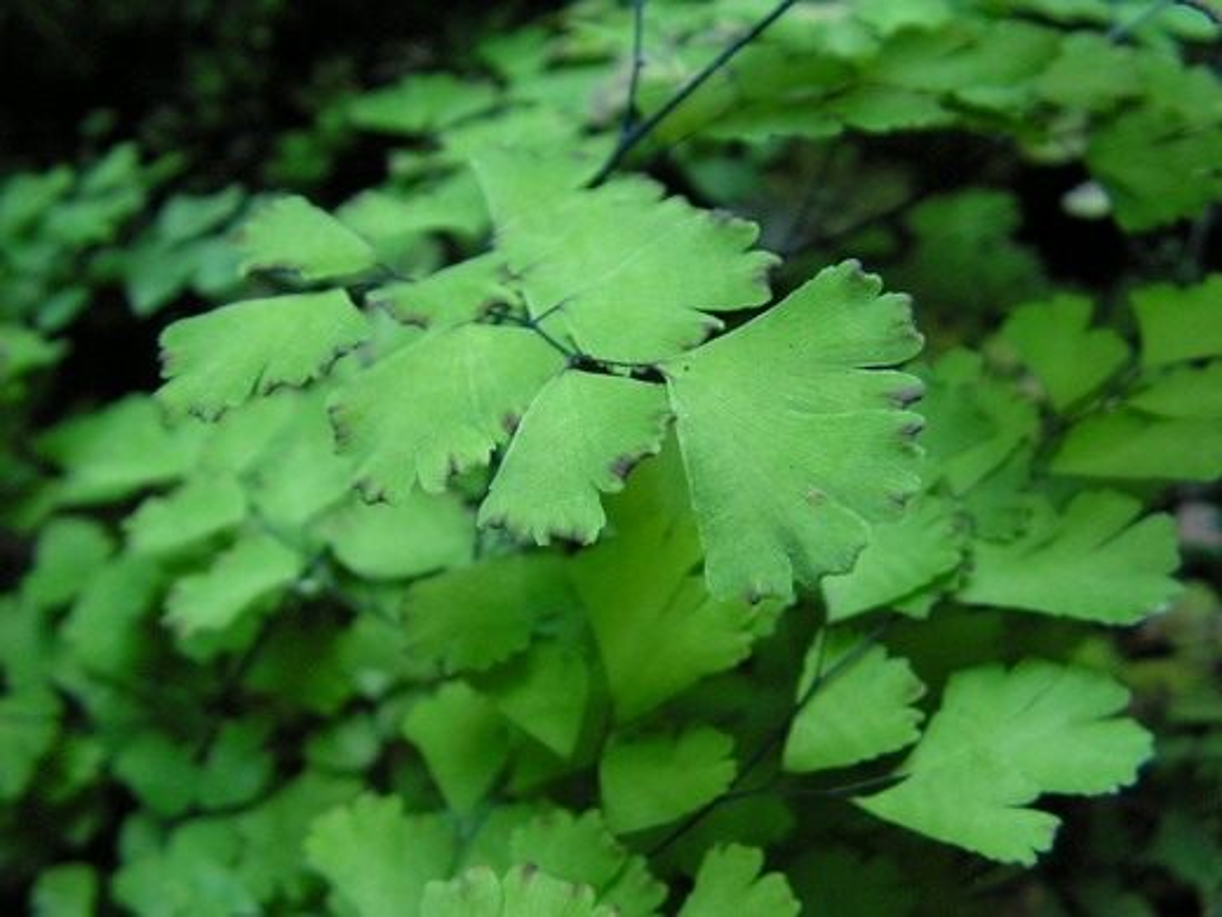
If you stretched a string from the green leaflet at pixel column 797, row 433 straight to the dark thin stem at pixel column 774, row 737, how long would it be? I need it in millimetres. Around 29 mm
What distance separates the green leaflet at pixel column 797, row 433 from the camera? I need it in millimetres. Around 101 mm
depth check: pixel column 428, row 299 vs pixel column 196, row 774, which is farther Pixel column 196, row 774
Find the distance between pixel column 428, row 299 and pixel column 912, row 57. I need it in millimetres. Around 47 mm
Work out how far pixel column 912, row 57 is from the camera's viewpoint. I need it in millimetres. Around 134 mm
Quick check: how far is pixel column 196, row 774 from pixel column 551, row 643? I need it in millimetres. Around 42 mm
Estimate the distance from the camera to the dark thin stem at pixel column 774, row 737. I need it in millimetres. Around 121 mm
